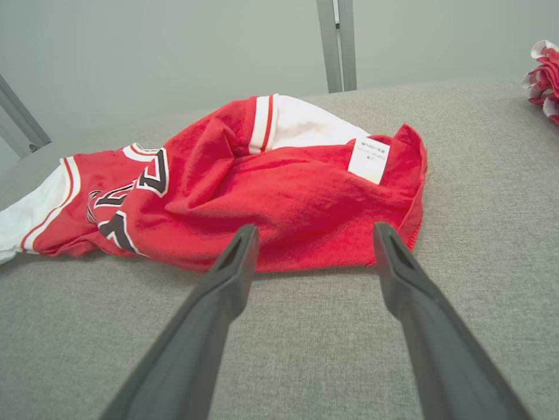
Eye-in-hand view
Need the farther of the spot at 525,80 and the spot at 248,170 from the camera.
The spot at 525,80.
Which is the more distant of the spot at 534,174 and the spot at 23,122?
The spot at 23,122.
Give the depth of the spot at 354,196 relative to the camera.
Approximately 19.3 cm.
